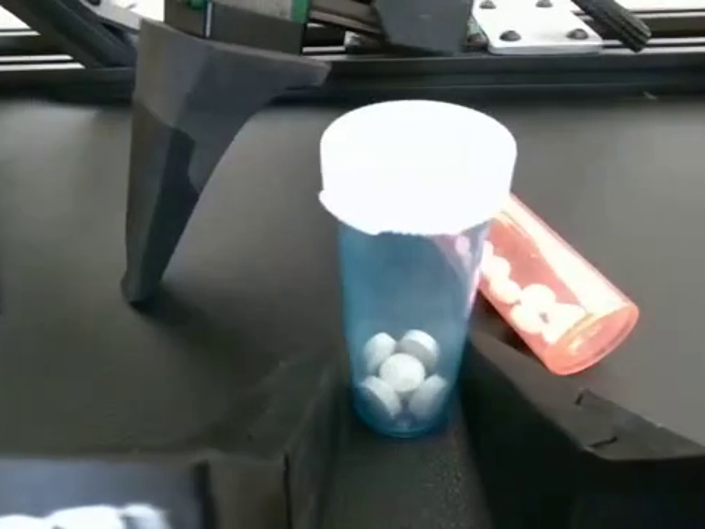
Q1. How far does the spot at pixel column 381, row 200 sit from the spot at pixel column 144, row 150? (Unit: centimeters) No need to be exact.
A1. 8 centimeters

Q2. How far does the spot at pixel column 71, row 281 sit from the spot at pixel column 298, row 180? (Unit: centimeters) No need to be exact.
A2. 8 centimeters

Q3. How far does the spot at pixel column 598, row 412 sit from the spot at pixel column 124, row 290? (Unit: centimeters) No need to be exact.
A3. 11 centimeters

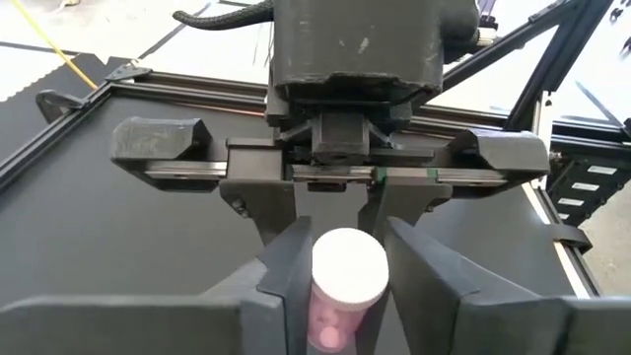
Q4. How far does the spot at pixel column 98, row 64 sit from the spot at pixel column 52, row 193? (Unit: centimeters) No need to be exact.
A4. 240 centimeters

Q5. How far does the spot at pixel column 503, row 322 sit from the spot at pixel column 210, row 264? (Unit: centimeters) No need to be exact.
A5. 35 centimeters

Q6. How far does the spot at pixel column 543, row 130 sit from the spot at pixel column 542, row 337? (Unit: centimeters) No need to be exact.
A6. 56 centimeters

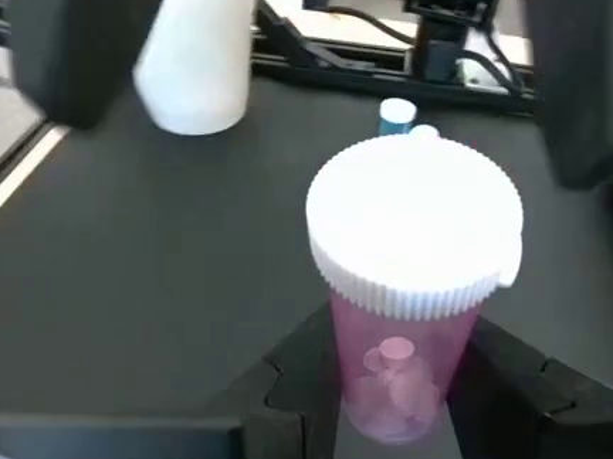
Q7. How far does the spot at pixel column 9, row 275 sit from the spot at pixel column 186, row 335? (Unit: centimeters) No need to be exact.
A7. 14 centimeters

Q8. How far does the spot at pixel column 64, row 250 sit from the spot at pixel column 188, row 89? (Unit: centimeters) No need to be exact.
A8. 16 centimeters

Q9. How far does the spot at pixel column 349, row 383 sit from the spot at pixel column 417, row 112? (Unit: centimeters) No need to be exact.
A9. 44 centimeters

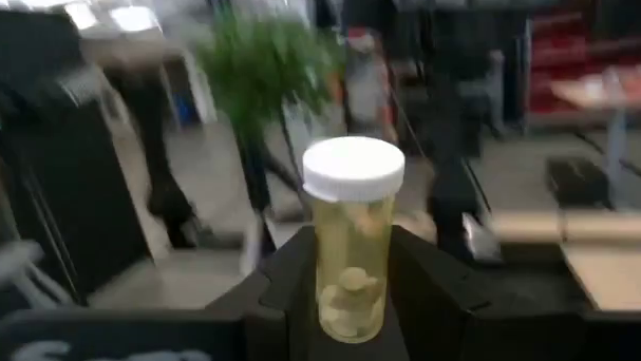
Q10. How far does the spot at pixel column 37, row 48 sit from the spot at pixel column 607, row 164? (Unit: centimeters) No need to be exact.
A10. 349 centimeters

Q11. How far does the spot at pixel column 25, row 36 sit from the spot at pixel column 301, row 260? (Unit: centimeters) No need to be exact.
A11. 232 centimeters

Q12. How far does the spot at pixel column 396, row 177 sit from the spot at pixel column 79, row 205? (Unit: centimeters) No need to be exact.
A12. 234 centimeters

